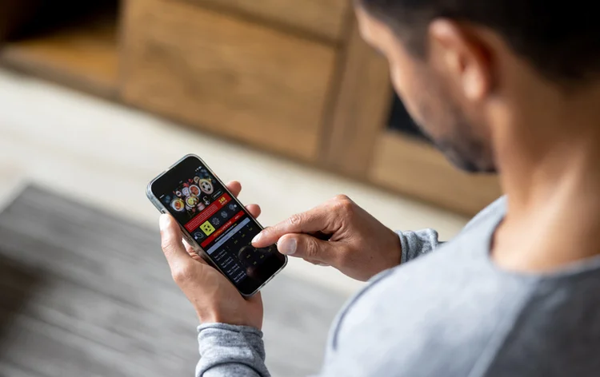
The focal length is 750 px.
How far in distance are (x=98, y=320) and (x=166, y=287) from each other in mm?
159

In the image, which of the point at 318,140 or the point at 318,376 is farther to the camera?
the point at 318,140

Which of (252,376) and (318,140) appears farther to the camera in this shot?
(318,140)

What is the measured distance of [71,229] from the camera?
1.64 m

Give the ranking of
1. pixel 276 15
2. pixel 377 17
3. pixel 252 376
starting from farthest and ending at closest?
pixel 276 15, pixel 252 376, pixel 377 17

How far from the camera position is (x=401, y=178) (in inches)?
70.7

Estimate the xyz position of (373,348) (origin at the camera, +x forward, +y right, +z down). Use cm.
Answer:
(55, 5, 12)

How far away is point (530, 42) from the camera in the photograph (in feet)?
1.51

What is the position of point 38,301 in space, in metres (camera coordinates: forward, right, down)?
(1.48, -0.51, 0.22)

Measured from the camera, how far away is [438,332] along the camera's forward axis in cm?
52

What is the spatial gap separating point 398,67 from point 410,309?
0.58 feet

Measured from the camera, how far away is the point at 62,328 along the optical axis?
1438 millimetres

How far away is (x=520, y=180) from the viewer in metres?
0.53

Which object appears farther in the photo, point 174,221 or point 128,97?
point 128,97

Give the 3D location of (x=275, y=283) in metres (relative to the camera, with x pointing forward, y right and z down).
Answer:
(1.59, -0.05, 0.20)

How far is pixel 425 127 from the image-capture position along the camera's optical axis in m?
0.58

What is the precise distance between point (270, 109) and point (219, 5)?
0.27m

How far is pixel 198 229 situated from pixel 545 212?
1.67 feet

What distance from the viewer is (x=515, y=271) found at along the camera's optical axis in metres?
0.51

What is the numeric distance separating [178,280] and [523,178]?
1.43 feet

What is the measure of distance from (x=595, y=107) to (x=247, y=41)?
1.32 m

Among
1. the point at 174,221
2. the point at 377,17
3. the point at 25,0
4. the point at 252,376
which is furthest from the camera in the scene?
the point at 25,0

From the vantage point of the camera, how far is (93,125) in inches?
75.2
